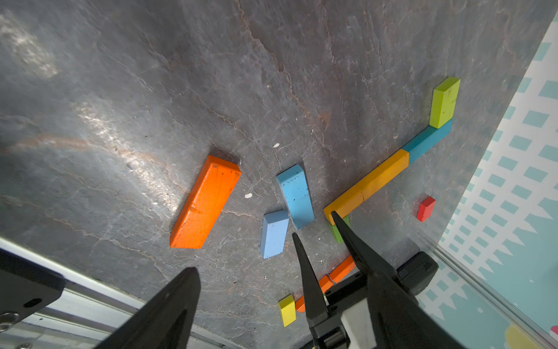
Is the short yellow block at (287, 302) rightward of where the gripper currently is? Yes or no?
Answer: Yes
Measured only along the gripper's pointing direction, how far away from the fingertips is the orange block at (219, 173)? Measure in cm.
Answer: About 8.2 cm
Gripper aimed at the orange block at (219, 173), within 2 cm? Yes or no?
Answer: No
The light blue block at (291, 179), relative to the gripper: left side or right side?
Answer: Right
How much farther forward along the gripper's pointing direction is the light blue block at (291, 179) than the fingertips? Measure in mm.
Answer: About 118 mm
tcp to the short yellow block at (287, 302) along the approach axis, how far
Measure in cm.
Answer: About 15.9 cm
